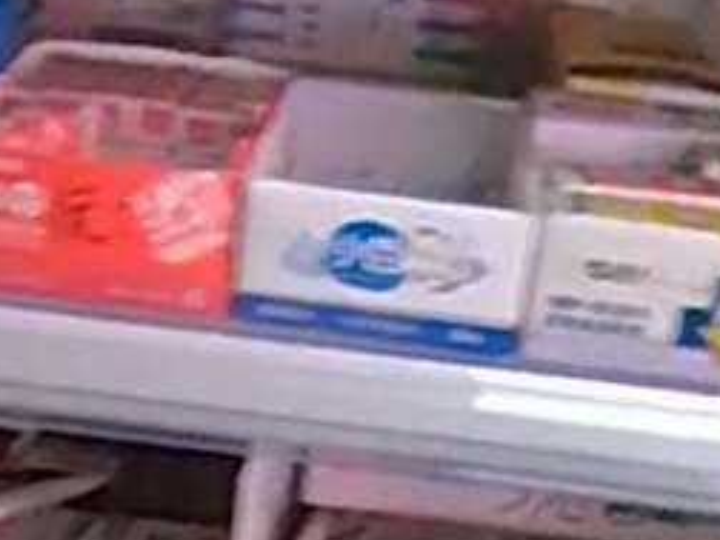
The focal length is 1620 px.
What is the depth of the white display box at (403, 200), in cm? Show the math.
Edge pixels: (245, 194), (535, 232)
True size: about 10.2 cm
Apparent size = sqrt((535 - 245)^2 + (232 - 194)^2) = 292 px
Distance = focal length * true size / apparent size = 1620 * 10.2 / 292 = 56.6 cm
